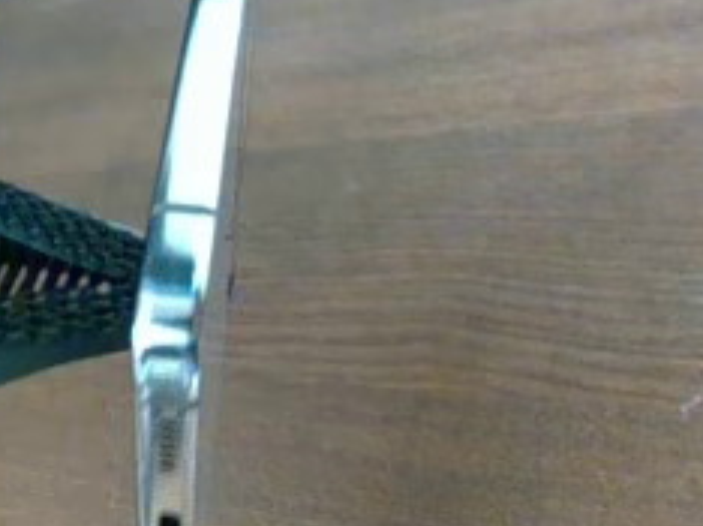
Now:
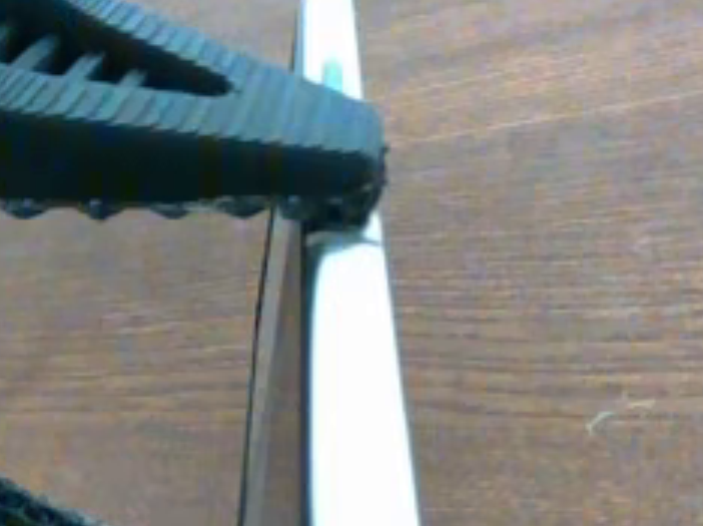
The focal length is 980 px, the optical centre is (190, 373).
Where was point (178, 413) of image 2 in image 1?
[278, 363]
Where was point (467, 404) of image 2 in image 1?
[562, 376]
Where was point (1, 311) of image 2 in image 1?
hidden
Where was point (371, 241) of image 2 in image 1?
moved
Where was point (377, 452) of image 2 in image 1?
moved
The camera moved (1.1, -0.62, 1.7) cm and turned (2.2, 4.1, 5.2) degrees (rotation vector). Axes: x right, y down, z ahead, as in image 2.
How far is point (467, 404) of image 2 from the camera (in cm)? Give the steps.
In image 1: (562, 376)
Lens distortion: small
Corrected for the turn = (562, 376) rotated by (-2.2, -4.1, -5.2) degrees = (484, 383)
Disparity in y = 383 − 404 = -21 px
Pixels from centre = 383 − 373 = 10 px
Depth = (focal length × move down − pixels from centre × move ahead) / disparity = (980 × (-0.62) − 10 × 1.7) / (-21) = (-607.6 − 17) / (-21) = -624.6 / (-21) = 29.7 cm
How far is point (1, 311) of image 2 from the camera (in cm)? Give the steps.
In image 1: hidden, so can't triangulate
Estimated depth ≈ 43.7 cm
